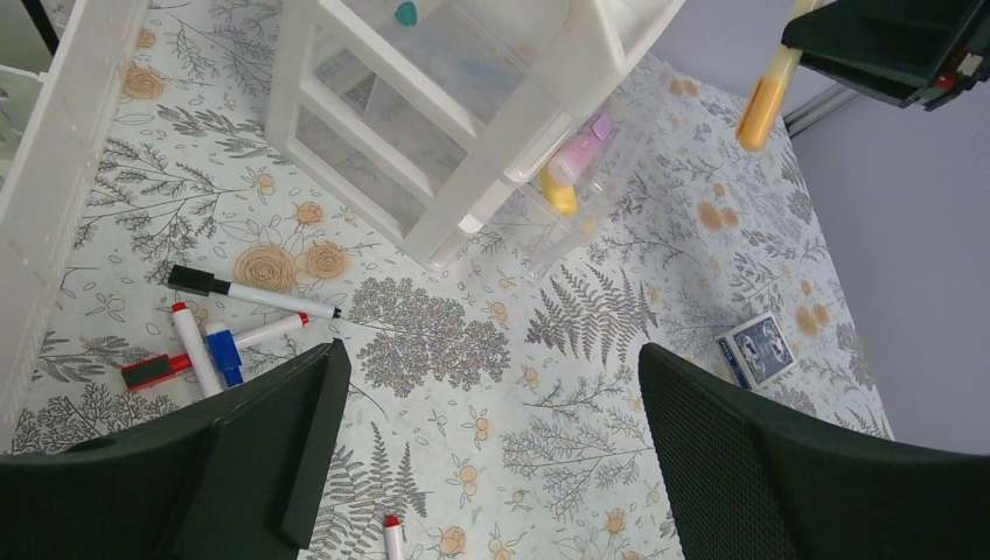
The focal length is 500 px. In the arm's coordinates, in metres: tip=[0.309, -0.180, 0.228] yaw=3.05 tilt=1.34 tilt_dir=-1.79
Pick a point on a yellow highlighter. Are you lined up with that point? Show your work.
Yellow highlighter: at (761, 113)
Where the gripper would land, going straight down: (335, 439)
Gap right in the picture ≈ 0.189 m
Gap up in the picture ≈ 0.181 m
Picture right, in the arm's axes = (cos(yaw), sin(yaw)) = (cos(3.05), sin(3.05)) = (-0.996, 0.091)
Picture up, in the arm's axes = (-sin(yaw), cos(yaw)) = (-0.091, -0.996)
Move = gap right * picture right + gap up * picture up = 0.189 * (-0.996, 0.091) + 0.181 * (-0.091, -0.996) = (-0.205, -0.163) m
Target = tip + move = (0.309, -0.180) + (-0.205, -0.163) = (0.104, -0.343) m
Length of the move = sqrt((-0.205)^2 + (-0.163)^2) = 0.262 m
Lined up (within 0.02 m)? 0.262 >= 0.02, so no
